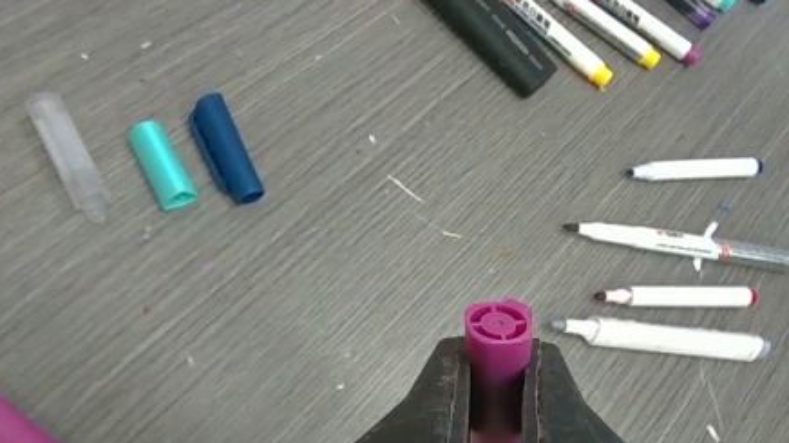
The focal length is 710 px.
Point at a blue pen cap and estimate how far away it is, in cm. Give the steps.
Pixel: (214, 129)
Edge pixels: (200, 99), (248, 204)
Size in pixels = √((248 - 200)² + (204 - 99)²) = 115 px
Real size ≈ 4.3 cm
Distance = focal length × real size / size in pixels = 710 × 4.3 / 115 = 26.5 cm
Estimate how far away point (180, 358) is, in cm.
23.7
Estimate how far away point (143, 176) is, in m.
0.251
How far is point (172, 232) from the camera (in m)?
0.249
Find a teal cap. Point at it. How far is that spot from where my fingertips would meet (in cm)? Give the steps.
Where the fingertips would meet: pixel (491, 358), depth ≈ 14.9 cm
Teal cap: pixel (169, 179), depth ≈ 24.5 cm
Ahead = object depth - fingertip depth = 24.5 - 14.9 = 9.6 cm
Right of the fingertips ≈ -11.4 cm
Down from the fingertips ≈ -5.1 cm
Total distance = √(ahead² + right² + down²) = √(9.6² + (-11.4)² + (-5.1)²) = 15.8 cm
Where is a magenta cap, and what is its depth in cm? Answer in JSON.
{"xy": [498, 328], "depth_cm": 12.4}
